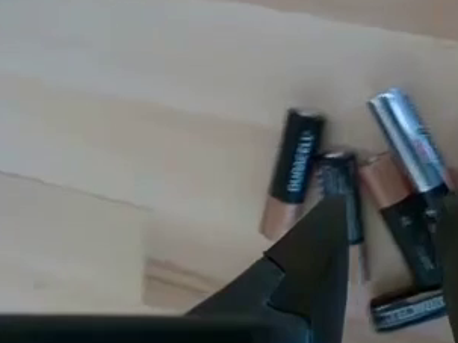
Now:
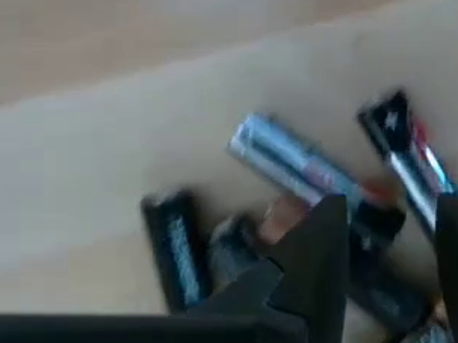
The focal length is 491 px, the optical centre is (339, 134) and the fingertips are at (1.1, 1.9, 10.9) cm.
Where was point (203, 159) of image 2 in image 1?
[340, 101]
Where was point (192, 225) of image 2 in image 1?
[316, 143]
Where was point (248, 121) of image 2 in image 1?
[390, 92]
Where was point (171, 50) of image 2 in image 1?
[355, 15]
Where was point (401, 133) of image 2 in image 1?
out of view
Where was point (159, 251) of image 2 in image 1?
[284, 150]
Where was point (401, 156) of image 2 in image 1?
out of view
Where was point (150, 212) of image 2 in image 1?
[293, 118]
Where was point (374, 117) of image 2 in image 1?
out of view
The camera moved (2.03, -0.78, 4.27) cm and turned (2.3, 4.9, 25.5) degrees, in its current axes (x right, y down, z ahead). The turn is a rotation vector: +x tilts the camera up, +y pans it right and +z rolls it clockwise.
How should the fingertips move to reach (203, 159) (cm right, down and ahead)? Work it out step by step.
In image 1: (340, 101)
Lens distortion: small
Corrected for the turn = (340, 101) rotated by (-2.3, -4.9, -25.5) degrees = (289, 132)
Shift in x = 289 - 203 = 86 px
Pixels from centre = 289 - 339 = -50 px
Depth = (focal length · move right - pixels from centre · move ahead) / shift = (491 · 2.03 - (-50) · 4.27) / 86 = (996.73 - (-213.5)) / 86 = 1210.23 / 86 = 14.1 cm
Right of the camera = (x - centre x) · depth / focal length = (203 - 339) · 14.1 / 491 = -3.9 cm
Down from the camera = (y - centre y) · depth / focal length = (159 - 134) · 14.1 / 491 = 0.7 cm
Offset = (right, down, depth) - fingertips = (-3.9, 0.7, 14.1) - (1.1, 1.9, 10.9) = (-5.0, -1.2, 3.2) cm
Between the fingers? no
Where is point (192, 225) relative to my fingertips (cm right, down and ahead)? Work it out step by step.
In image 1: (316, 143)
Lens distortion: small
Corrected for the turn = (316, 143) rotated by (-2.3, -4.9, -25.5) degrees = (285, 181)
Shift in x = 285 - 192 = 93 px
Pixels from centre = 285 - 339 = -54 px
Depth = (focal length · move right - pixels from centre · move ahead) / shift = (491 · 2.03 - (-54) · 4.27) / 93 = (996.73 - (-230.58)) / 93 = 1227.31 / 93 = 13.2 cm
Right of the camera = (x - centre x) · depth / focal length = (192 - 339) · 13.2 / 491 = -4.0 cm
Down from the camera = (y - centre y) · depth / focal length = (225 - 134) · 13.2 / 491 = 2.4 cm
Offset = (right, down, depth) - fingertips = (-4.0, 2.4, 13.2) - (1.1, 1.9, 10.9) = (-5.1, 0.5, 2.3) cm
Between the fingers? no
